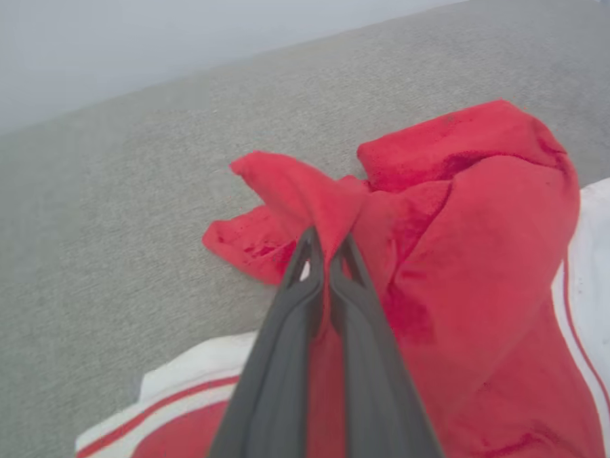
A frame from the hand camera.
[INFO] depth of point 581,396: 15.8 centimetres
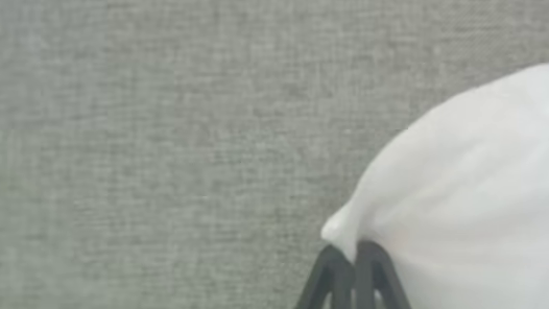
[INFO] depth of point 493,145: 11.2 centimetres
